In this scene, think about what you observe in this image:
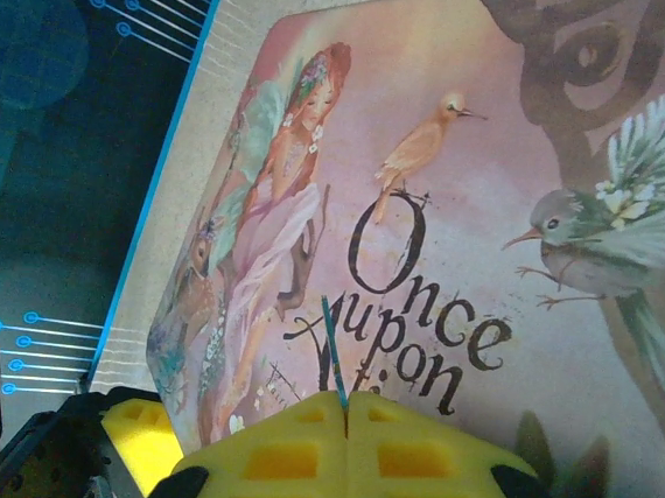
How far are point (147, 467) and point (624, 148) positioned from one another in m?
0.25

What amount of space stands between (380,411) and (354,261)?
0.165ft

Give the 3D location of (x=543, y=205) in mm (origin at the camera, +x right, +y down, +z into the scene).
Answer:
(39, -8, 84)

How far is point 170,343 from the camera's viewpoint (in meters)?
0.21

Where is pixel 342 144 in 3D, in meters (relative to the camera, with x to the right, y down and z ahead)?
(0.003, -0.033, 0.143)

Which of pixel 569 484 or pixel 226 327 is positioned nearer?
pixel 569 484

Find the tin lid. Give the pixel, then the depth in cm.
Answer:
(526,196), 8.7 cm

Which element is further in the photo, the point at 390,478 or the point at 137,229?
the point at 137,229

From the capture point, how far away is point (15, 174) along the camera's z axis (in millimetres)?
615

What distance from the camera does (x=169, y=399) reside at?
19.6 cm

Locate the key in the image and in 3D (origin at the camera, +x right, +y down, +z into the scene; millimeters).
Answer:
(334, 348), at (1, 27, 123)

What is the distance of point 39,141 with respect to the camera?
0.62 m

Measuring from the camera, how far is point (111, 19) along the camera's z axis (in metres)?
0.63

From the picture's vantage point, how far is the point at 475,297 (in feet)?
0.30

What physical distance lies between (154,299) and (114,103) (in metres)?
0.32

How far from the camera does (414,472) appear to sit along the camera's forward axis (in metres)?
0.07

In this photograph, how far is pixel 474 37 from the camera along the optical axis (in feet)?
0.37

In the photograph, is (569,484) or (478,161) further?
(478,161)

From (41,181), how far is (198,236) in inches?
21.41
